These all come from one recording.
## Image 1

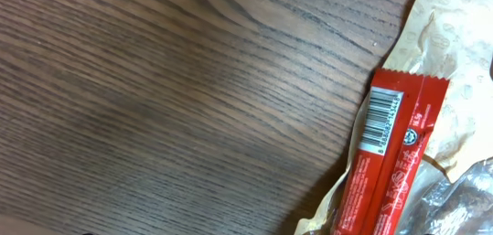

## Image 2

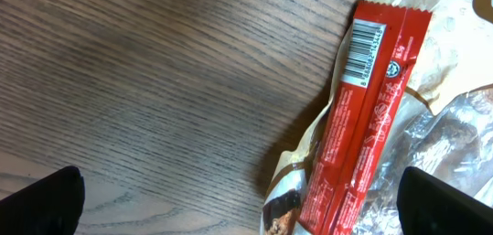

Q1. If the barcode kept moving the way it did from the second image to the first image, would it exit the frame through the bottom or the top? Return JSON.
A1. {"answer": "the bottom"}

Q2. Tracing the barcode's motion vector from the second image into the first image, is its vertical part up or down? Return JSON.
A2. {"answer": "down"}

